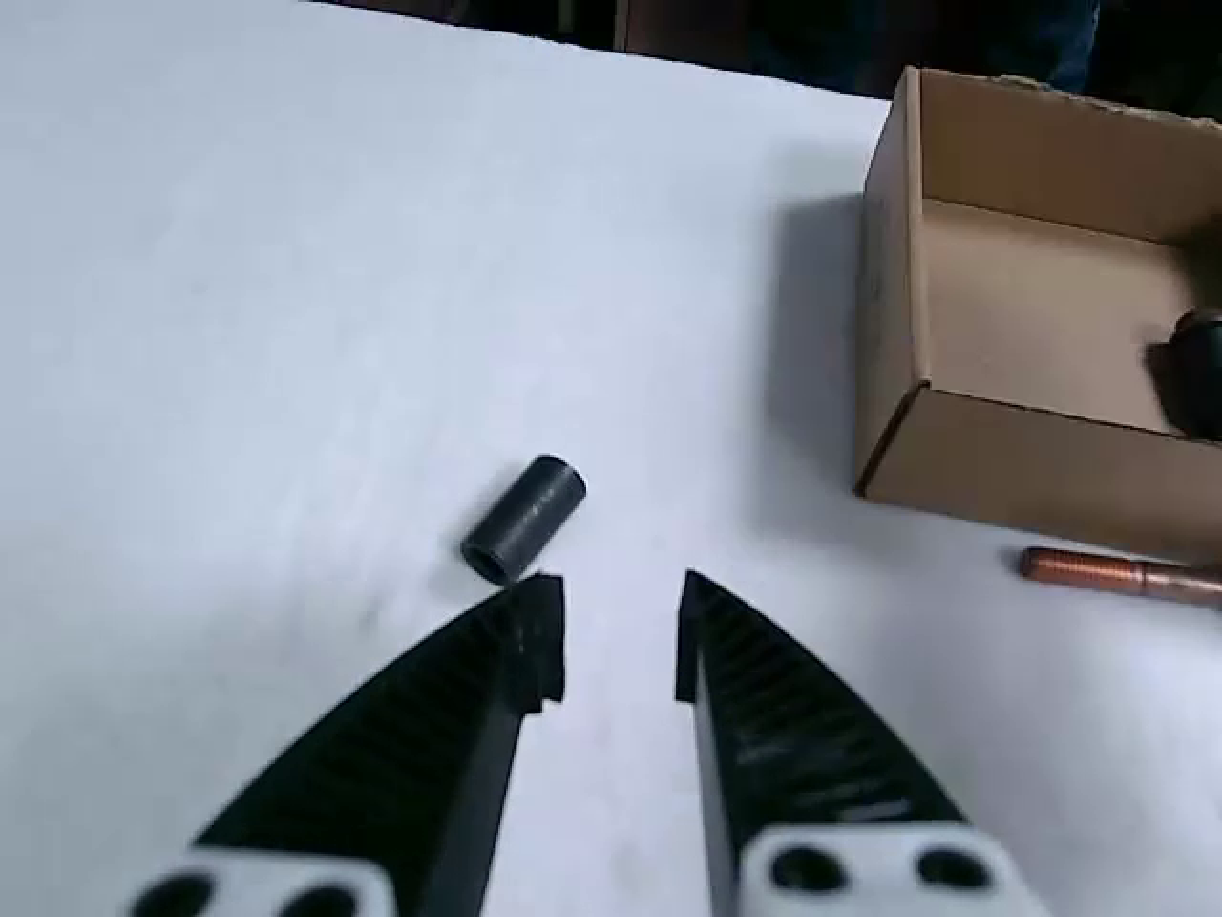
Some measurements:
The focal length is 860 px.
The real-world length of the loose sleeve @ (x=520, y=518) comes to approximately thirty-eight millimetres.
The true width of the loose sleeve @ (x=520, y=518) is eighteen millimetres.
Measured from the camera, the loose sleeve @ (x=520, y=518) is two hundred twenty-four millimetres away.
